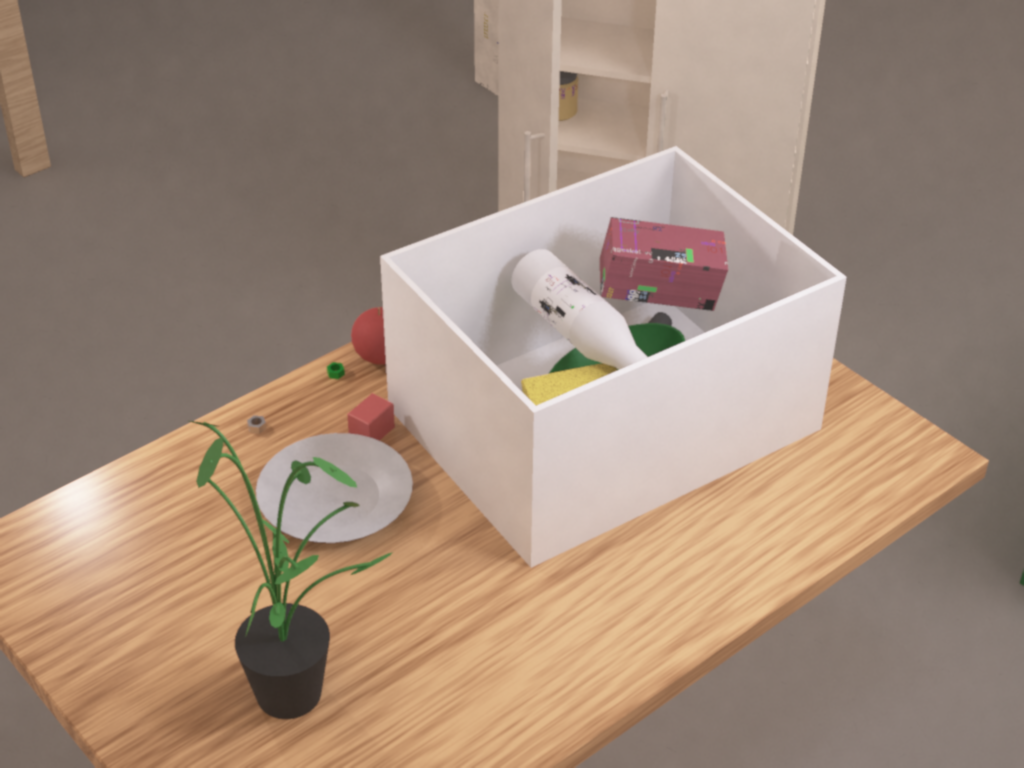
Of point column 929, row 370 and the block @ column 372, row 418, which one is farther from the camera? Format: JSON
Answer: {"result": "point column 929, row 370"}
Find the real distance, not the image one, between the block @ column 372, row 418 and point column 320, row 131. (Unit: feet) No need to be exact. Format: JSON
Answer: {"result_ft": 7}
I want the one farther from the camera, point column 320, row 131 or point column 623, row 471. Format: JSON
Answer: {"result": "point column 320, row 131"}
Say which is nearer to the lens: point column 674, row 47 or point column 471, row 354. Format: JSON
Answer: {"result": "point column 471, row 354"}
